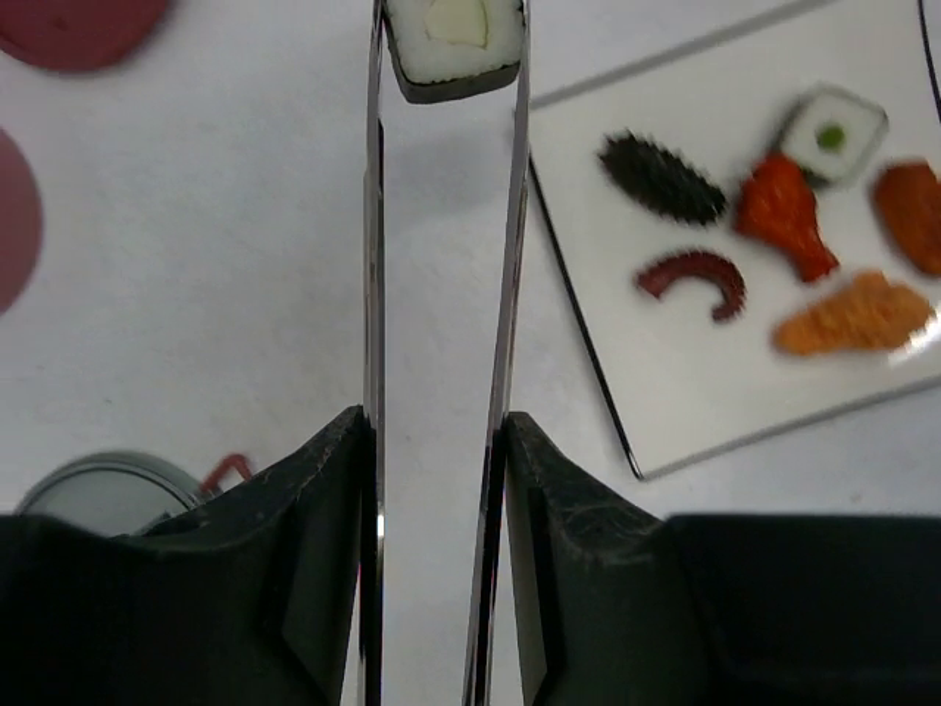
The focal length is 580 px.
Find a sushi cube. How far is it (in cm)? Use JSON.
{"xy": [834, 131], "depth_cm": 29.3}
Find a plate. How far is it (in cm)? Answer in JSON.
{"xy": [697, 389], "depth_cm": 32.8}
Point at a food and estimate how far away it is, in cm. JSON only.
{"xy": [780, 202], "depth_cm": 29.2}
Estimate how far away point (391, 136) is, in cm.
33.5
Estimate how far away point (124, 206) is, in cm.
34.6
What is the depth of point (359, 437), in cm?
12.9
